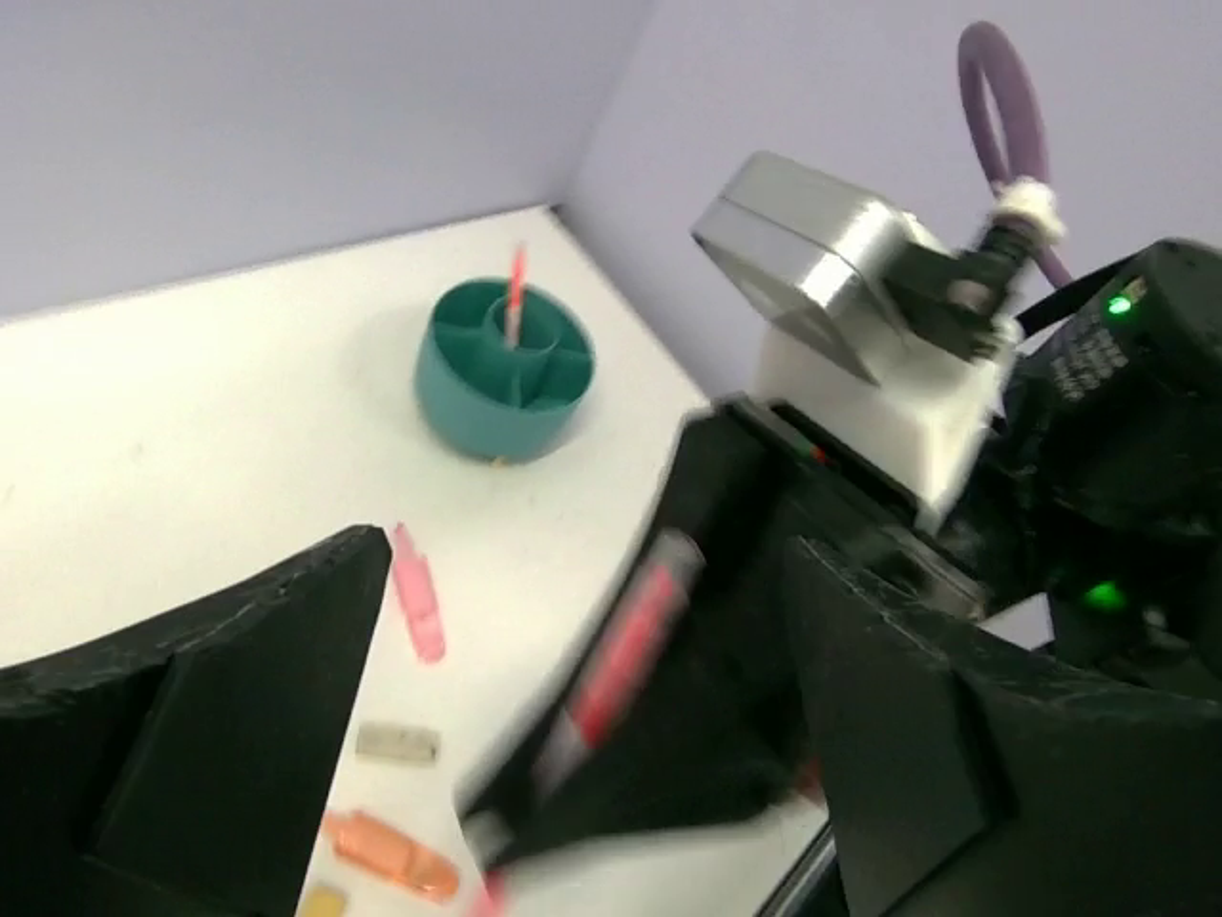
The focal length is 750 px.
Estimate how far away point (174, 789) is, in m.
0.081
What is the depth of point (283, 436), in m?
0.613
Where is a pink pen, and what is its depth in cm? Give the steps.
Location: (413, 577)
Endpoints: (397, 524), (435, 662)
Span in the image = sqrt((435 - 397)^2 + (662 - 524)^2) = 143 px
Real span: about 11.7 cm
Depth = focal length * real span / span in the image = 750 * 11.7 / 143 = 61.4 cm
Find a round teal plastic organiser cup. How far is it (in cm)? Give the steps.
Location: (499, 400)
Endpoints: (475, 456), (531, 287)
Span in the image = sqrt((531 - 475)^2 + (456 - 287)^2) = 178 px
Real span: about 15.4 cm
Depth = focal length * real span / span in the image = 750 * 15.4 / 178 = 64.9 cm
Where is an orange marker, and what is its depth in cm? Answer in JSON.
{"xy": [367, 841], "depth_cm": 47.6}
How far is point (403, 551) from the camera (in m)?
0.598
